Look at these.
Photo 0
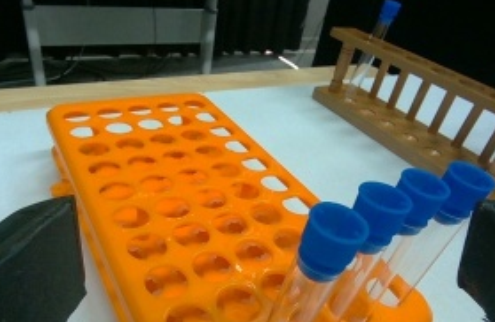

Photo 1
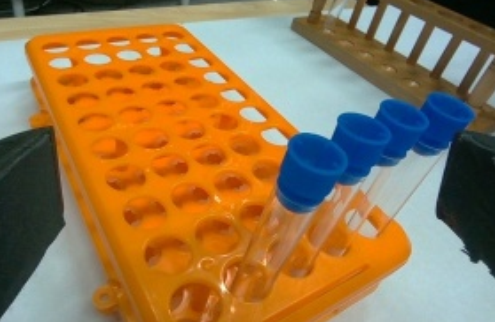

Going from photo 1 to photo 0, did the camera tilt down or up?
up
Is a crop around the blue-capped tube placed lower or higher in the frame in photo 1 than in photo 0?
higher
